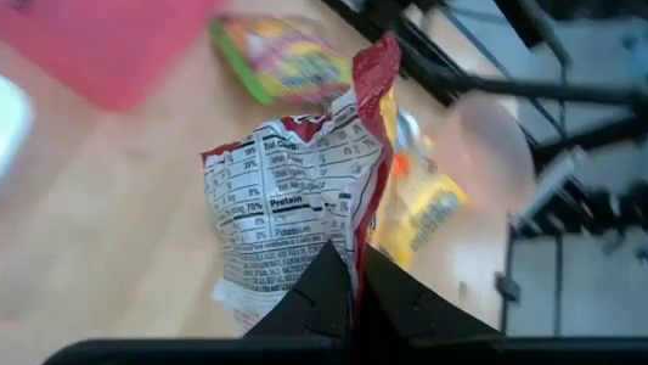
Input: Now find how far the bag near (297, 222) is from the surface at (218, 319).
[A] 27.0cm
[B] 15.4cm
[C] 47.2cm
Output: [A]
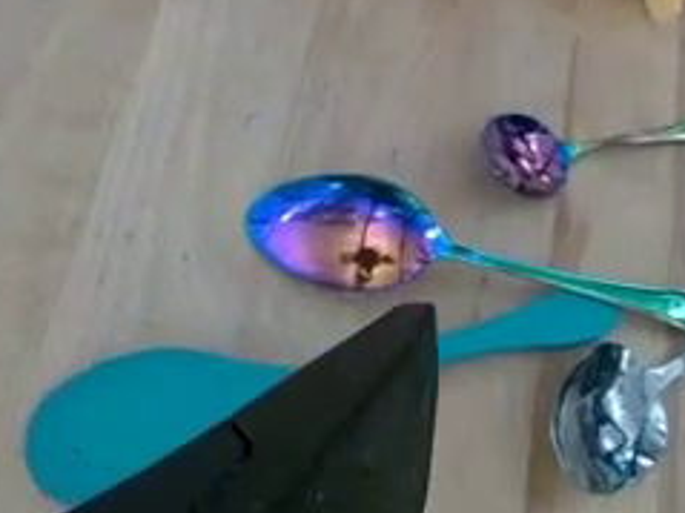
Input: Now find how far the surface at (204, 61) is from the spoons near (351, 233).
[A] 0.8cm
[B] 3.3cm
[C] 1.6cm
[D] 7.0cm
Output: [D]
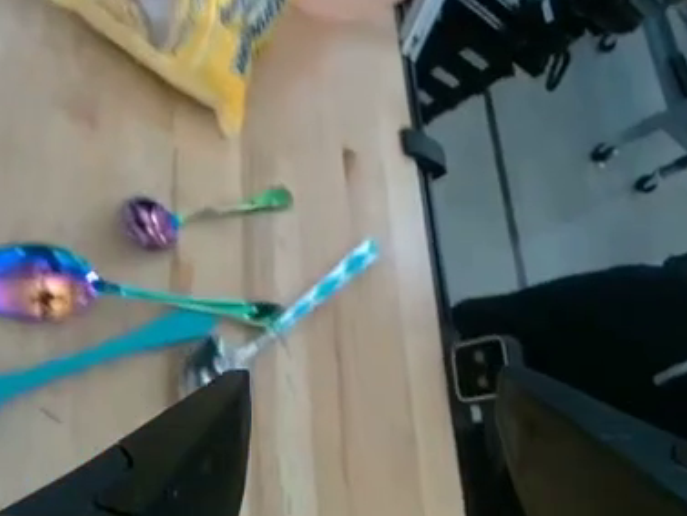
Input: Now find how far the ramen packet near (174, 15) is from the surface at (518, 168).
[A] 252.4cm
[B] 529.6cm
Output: [A]
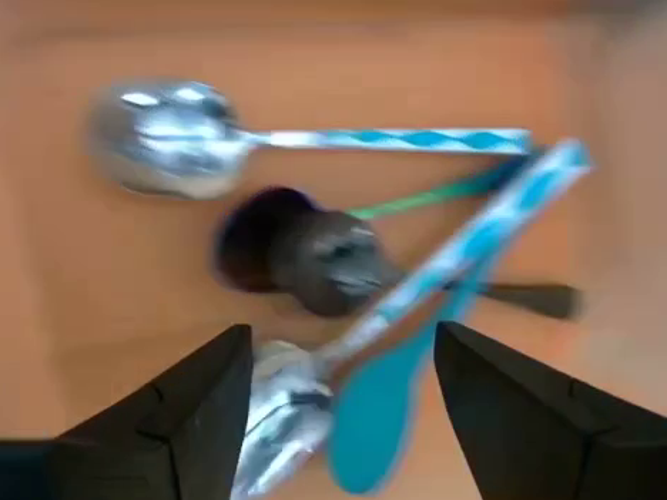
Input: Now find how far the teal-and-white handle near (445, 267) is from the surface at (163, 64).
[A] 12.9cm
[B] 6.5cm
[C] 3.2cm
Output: [A]
